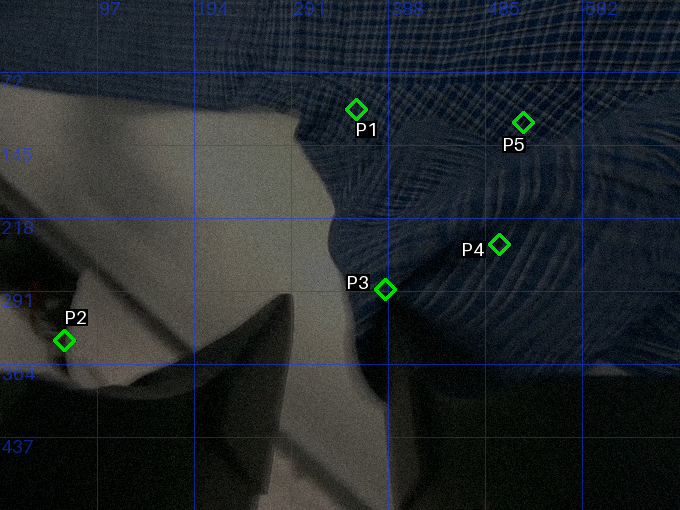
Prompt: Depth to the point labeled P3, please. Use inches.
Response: 5.1 inches, roughly.

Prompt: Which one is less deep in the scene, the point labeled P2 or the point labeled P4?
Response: The point labeled P4 is the nearer one.

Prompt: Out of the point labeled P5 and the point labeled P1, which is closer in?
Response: The point labeled P5 sits closer.

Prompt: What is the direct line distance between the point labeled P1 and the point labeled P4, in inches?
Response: About 5.7 inches, straight-line.

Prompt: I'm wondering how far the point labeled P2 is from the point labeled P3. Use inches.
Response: It comes to 18.1 inches.

